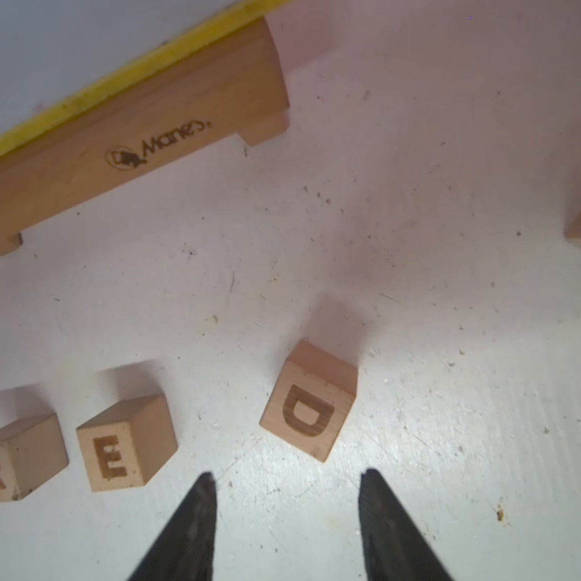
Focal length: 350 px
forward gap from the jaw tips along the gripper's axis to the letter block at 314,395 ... 4 centimeters
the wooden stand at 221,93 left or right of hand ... left
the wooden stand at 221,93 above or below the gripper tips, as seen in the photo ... above
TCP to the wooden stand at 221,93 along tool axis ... 7 centimeters
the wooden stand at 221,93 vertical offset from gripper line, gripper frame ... 9 centimeters up
